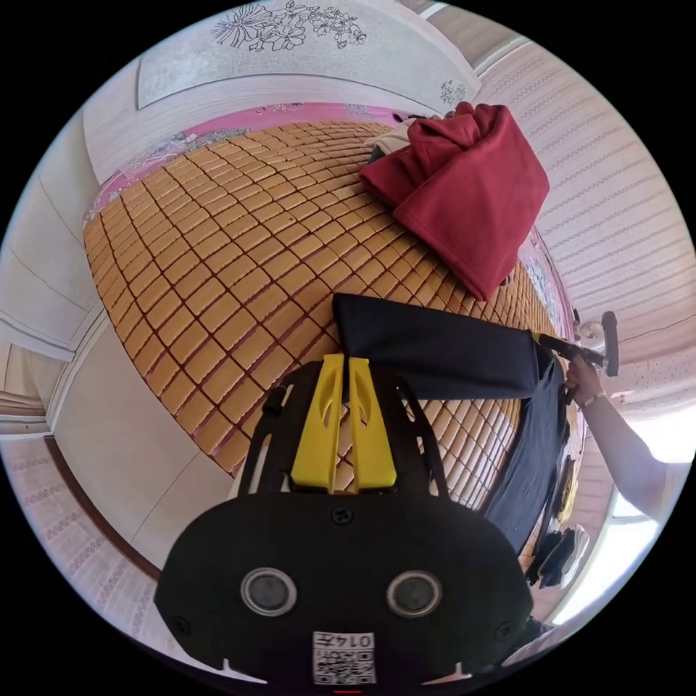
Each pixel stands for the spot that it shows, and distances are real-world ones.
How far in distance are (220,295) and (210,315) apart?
0.020m

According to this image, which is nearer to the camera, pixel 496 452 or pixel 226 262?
pixel 226 262

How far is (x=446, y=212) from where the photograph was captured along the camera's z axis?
203 mm

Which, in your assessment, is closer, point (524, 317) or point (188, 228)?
point (188, 228)

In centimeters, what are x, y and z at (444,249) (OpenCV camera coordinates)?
(12.2, -14.0, 23.3)

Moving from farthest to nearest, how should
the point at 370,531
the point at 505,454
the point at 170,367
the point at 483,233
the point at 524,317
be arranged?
the point at 524,317
the point at 505,454
the point at 483,233
the point at 170,367
the point at 370,531

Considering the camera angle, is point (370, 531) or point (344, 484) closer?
point (370, 531)

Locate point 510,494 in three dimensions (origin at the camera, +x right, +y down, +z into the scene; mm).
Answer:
(320, 281, 275)

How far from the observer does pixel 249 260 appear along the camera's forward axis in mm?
174

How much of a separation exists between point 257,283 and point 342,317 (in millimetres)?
88

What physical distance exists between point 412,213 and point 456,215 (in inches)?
2.31

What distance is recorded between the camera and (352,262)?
0.217 m

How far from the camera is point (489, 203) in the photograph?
0.612 feet

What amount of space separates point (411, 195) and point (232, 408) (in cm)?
30.1

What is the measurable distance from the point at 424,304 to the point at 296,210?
196mm

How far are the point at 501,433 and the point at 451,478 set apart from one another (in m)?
0.138

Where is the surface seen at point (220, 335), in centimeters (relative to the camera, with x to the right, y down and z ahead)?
(-11.2, -1.7, 15.4)

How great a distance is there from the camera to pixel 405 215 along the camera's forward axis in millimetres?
213

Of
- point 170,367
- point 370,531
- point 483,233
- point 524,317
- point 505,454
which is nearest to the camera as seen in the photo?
point 370,531

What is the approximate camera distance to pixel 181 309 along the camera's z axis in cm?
14.2

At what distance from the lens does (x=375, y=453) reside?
6.9 cm

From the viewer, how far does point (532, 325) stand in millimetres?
406

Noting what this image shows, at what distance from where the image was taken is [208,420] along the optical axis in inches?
5.45
